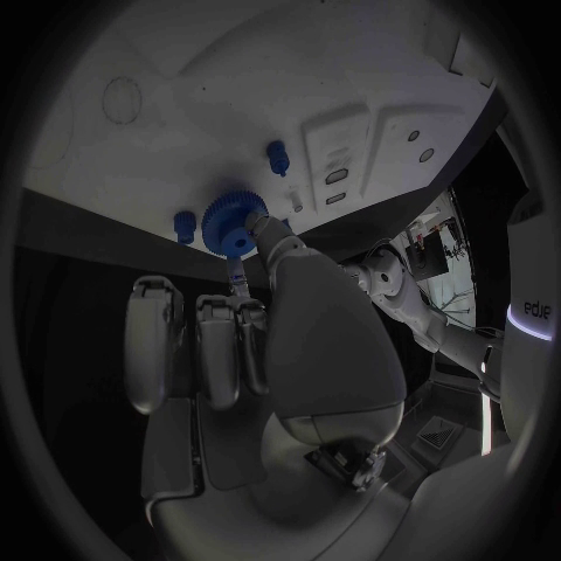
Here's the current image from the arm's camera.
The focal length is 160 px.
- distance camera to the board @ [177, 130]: 7 cm
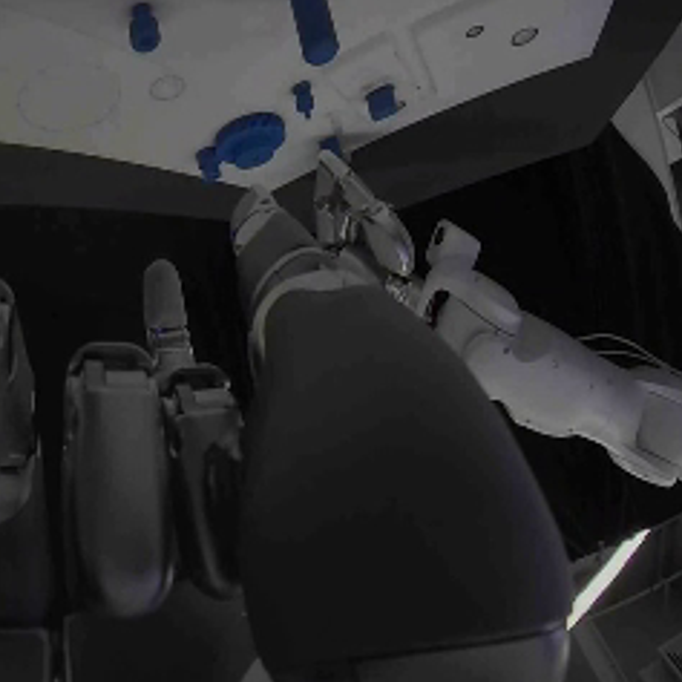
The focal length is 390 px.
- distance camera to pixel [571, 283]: 119 cm
